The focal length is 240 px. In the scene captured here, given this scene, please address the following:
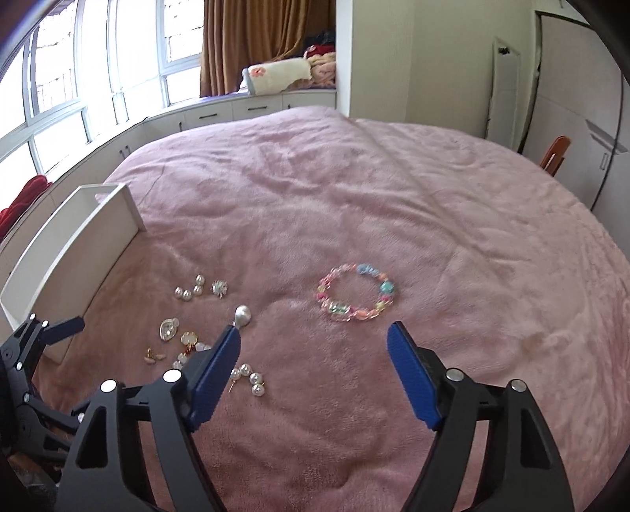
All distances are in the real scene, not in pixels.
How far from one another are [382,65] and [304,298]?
4.726ft

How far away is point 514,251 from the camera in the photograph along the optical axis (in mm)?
289

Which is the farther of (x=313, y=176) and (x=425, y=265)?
(x=313, y=176)

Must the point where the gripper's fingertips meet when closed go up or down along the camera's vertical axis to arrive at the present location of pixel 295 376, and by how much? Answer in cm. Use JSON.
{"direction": "down", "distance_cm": 6.3}

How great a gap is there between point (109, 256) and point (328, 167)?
40.0cm

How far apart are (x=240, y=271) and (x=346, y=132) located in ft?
1.293

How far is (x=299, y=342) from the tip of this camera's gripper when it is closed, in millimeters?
97

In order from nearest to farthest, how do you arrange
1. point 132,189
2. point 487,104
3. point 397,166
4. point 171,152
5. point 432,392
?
point 432,392, point 397,166, point 132,189, point 171,152, point 487,104

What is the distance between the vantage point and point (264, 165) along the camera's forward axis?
1.559 feet

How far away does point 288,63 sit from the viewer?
120.8 cm

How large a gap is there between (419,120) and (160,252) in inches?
67.72

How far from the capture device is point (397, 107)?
3.950ft

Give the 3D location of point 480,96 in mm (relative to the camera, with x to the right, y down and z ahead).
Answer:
(1266, -1269, 1197)

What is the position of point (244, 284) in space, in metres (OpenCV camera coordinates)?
(-0.083, 0.026, 0.275)

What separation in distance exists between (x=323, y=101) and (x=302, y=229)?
1535 mm

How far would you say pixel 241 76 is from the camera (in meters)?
1.504

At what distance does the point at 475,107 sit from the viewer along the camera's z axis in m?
1.269

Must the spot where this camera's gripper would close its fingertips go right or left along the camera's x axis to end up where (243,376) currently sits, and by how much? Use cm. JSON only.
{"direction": "left", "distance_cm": 6.8}

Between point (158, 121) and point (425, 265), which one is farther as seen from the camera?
point (158, 121)

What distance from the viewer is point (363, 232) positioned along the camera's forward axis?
0.963 feet

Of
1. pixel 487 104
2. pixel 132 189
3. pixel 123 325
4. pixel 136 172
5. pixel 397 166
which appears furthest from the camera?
pixel 487 104

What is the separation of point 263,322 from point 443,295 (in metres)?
0.183

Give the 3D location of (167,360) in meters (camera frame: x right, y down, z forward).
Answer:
(-0.156, 0.104, 0.206)

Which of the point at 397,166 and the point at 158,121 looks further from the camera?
the point at 158,121

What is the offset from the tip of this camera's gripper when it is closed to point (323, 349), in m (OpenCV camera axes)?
(0.006, 0.043, 0.080)

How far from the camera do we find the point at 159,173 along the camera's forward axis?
0.487 m

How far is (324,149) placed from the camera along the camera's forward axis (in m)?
0.429
